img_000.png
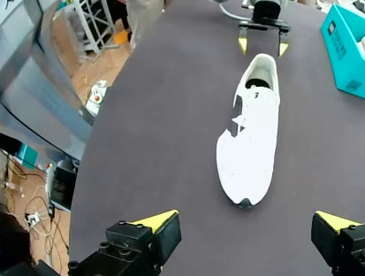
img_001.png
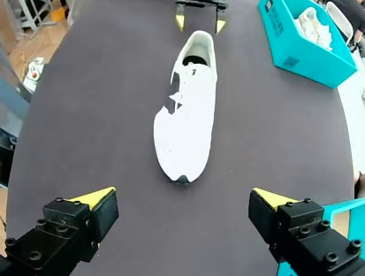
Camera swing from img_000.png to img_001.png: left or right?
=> right
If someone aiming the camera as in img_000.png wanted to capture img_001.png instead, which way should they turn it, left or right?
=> right
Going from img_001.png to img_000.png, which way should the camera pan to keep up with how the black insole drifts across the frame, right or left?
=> right
